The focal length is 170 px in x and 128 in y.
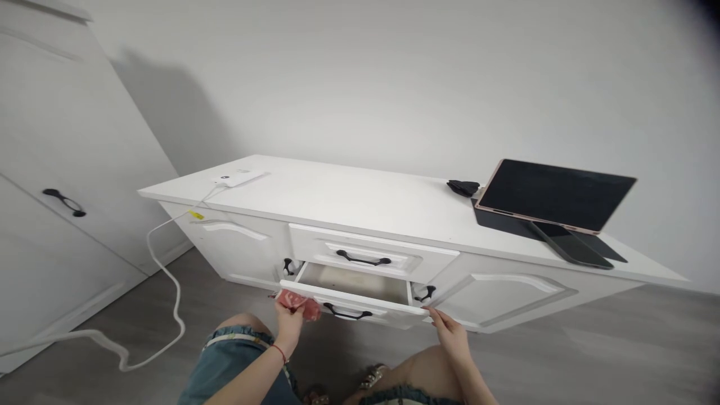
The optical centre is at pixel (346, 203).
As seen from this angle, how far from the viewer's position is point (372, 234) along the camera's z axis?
38.4 centimetres

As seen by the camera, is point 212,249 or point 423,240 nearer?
point 423,240

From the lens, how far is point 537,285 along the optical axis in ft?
1.445

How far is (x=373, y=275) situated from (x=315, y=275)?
0.708 feet

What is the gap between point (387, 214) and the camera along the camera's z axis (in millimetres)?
439

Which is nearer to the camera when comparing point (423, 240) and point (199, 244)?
point (423, 240)

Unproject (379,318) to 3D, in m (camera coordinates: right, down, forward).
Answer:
(0.098, 0.447, 0.511)

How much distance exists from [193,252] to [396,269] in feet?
4.162

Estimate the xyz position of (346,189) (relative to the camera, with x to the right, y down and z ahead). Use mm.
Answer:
(1, -57, 566)

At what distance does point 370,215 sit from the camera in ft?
1.408

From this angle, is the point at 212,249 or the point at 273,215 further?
the point at 212,249

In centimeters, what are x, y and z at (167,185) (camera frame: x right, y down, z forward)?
(-48.2, -6.6, 47.3)

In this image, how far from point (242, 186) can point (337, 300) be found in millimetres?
499

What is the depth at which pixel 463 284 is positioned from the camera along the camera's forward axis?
0.500 meters

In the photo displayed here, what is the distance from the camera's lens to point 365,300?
455mm

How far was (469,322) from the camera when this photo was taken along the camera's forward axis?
0.667m

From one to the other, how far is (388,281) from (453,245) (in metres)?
0.394

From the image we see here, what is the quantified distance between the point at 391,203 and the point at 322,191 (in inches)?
8.30

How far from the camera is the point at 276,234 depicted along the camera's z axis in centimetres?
48.5

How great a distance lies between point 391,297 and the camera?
610 mm

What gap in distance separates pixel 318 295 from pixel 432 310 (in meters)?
0.292

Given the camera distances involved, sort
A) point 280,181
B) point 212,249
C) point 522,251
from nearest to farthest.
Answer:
point 522,251
point 280,181
point 212,249

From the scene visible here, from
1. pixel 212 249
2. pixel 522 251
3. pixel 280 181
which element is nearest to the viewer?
pixel 522 251
